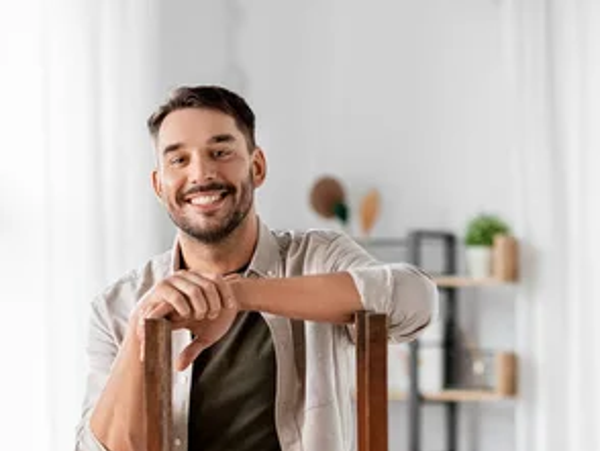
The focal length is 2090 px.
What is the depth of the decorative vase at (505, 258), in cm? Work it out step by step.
Endpoints: (506, 234), (505, 282)
Real size: about 15.7 cm
Size in pixels = sqrt((506 - 505)^2 + (282 - 234)^2) = 48 px
Distance = focal length * real size / size in pixels = 2090 * 15.7 / 48 = 683.6 cm
